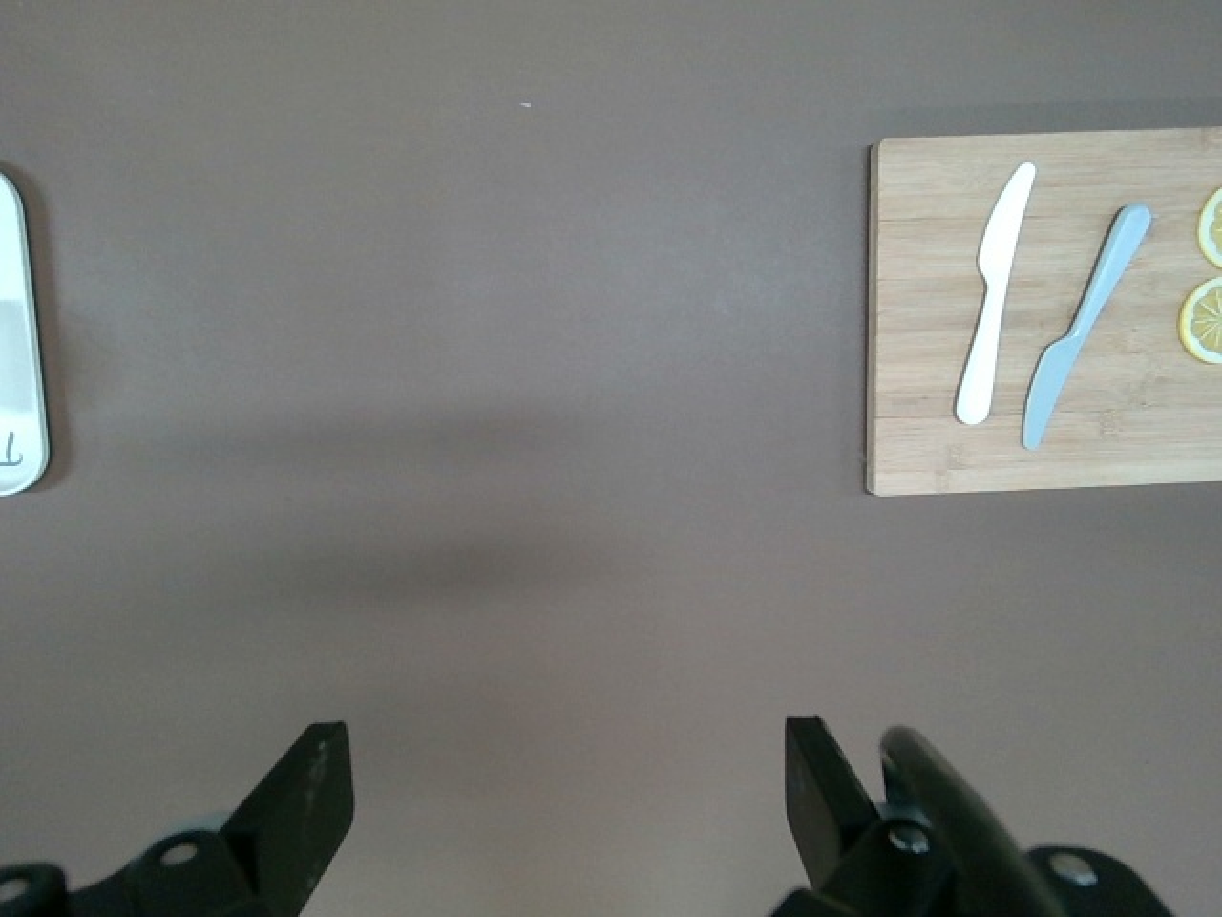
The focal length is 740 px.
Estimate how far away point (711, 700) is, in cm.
55.2
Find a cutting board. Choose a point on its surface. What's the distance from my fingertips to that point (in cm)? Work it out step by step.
Where the fingertips would meet: pixel (566, 730), depth ≈ 16.4 cm
Cutting board: pixel (1138, 409), depth ≈ 51.4 cm
Ahead = object depth - fingertip depth = 51.4 - 16.4 = 35.0 cm
Right of the fingertips ≈ 37.8 cm
Down from the fingertips ≈ -9.6 cm
Total distance = √(ahead² + right² + down²) = √(35.0² + 37.8² + (-9.6)²) = 52.4 cm
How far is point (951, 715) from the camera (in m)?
0.562
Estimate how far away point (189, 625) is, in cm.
52.8
